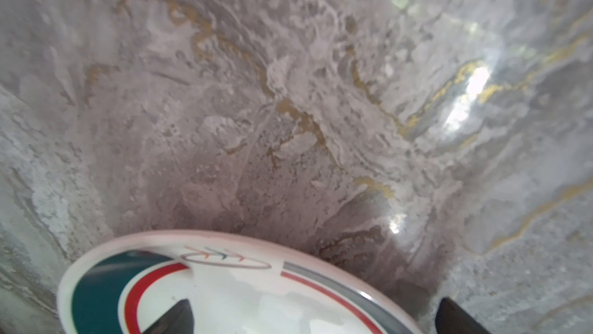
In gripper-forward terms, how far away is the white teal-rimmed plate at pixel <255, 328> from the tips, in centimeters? 1.2 centimeters
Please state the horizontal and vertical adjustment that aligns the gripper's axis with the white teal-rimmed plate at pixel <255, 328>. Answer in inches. left by 1.0 inches, down by 1.0 inches
